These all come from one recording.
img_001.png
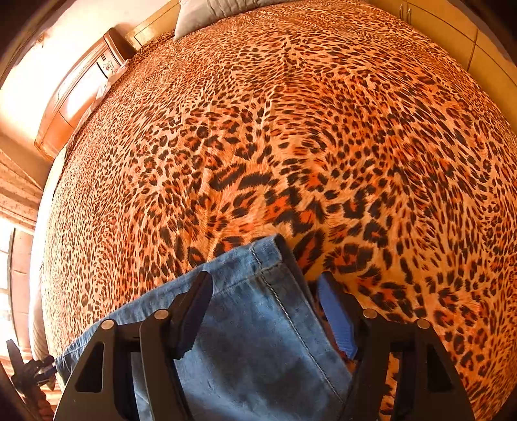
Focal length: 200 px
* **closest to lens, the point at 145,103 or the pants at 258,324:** pants at 258,324
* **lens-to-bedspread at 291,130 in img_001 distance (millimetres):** 158
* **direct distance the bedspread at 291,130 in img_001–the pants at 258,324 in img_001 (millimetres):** 152
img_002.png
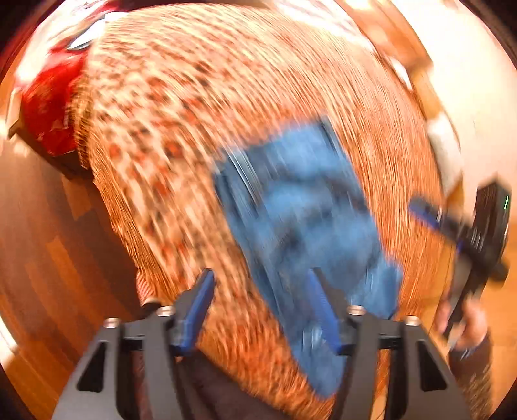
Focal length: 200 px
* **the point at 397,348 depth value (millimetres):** 57
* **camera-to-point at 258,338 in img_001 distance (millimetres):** 110
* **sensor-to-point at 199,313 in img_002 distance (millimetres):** 82
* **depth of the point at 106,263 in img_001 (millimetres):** 181
